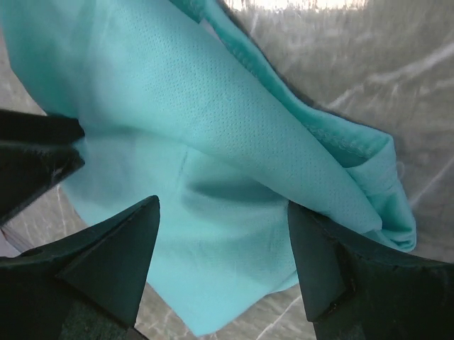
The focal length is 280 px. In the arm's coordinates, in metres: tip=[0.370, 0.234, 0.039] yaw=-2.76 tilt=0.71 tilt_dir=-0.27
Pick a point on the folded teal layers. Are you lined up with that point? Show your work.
Folded teal layers: at (234, 177)
Spot straight below the gripper: (234, 194)
Gap right in the picture ~ -0.001 m
Gap up in the picture ~ 0.010 m
Picture right, in the arm's axes = (cos(yaw), sin(yaw)) = (cos(-2.76), sin(-2.76)) = (-0.928, -0.372)
Picture up, in the arm's axes = (-sin(yaw), cos(yaw)) = (0.372, -0.928)
Move = gap right * picture right + gap up * picture up = -0.001 * (-0.928, -0.372) + 0.010 * (0.372, -0.928) = (0.005, -0.009) m
Target = tip + move = (0.370, 0.234) + (0.005, -0.009) = (0.375, 0.225) m
Distance to move = sqrt(0.005**2 + (-0.009)**2) = 0.010 m
Lined up (within 0.02 m)? 0.010 < 0.02, so yes
